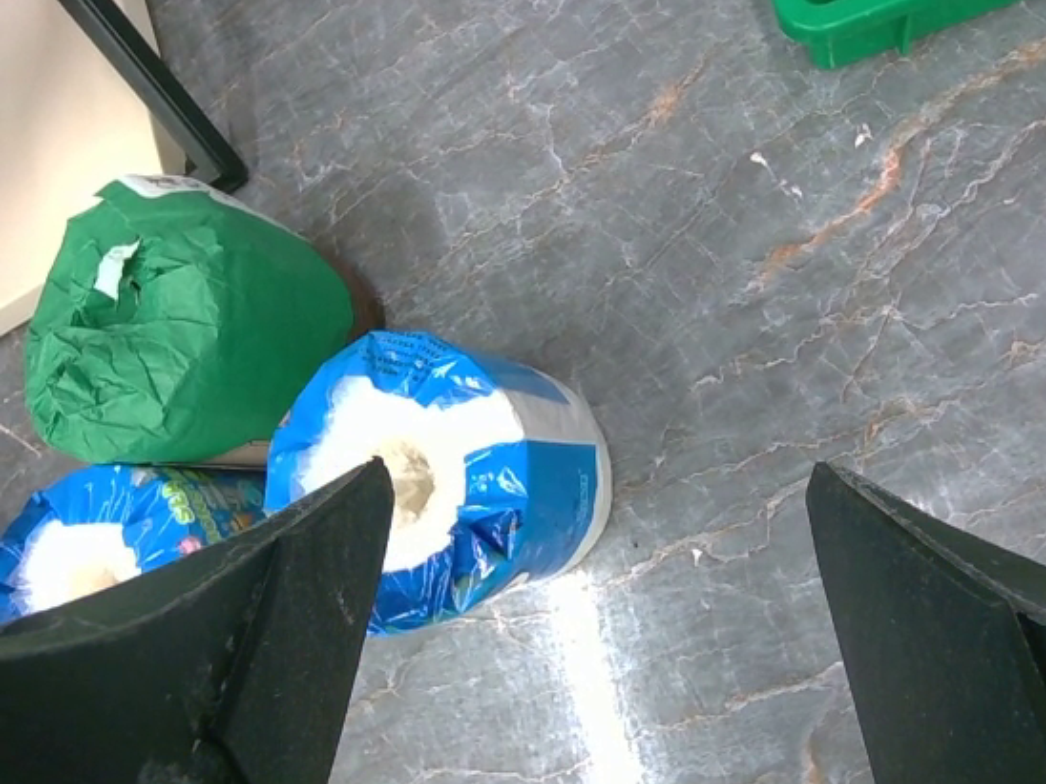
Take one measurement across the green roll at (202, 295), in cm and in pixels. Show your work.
Real size ≈ 11.5 cm
Endpoints: (140, 462), (237, 203)
Apparent size = √((237 - 140)² + (462 - 203)²) = 277 px
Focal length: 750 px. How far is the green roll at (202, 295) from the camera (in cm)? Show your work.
Distance = focal length · real size / apparent size = 750 · 11.5 / 277 = 31.1 cm
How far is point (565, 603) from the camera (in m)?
0.355
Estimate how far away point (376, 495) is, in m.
0.141
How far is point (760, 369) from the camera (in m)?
0.341
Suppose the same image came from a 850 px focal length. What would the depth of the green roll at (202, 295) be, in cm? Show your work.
Distance = focal length · real size / apparent size = 850 · 11.5 / 277 = 35.3 cm
